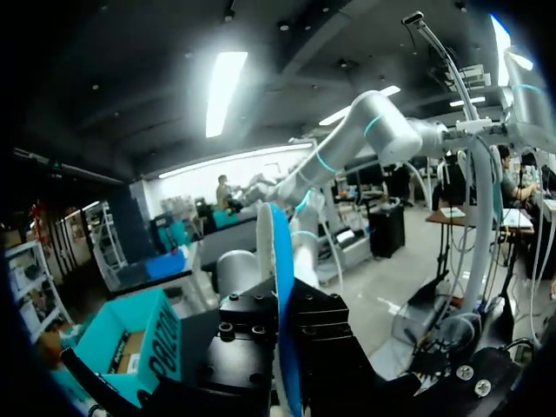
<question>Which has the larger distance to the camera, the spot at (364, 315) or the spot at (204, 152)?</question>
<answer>The spot at (204, 152)</answer>
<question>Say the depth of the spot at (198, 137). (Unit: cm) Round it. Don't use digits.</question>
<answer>Four hundred eighty-five centimetres</answer>
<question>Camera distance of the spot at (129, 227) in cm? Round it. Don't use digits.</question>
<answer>One hundred twenty-four centimetres</answer>
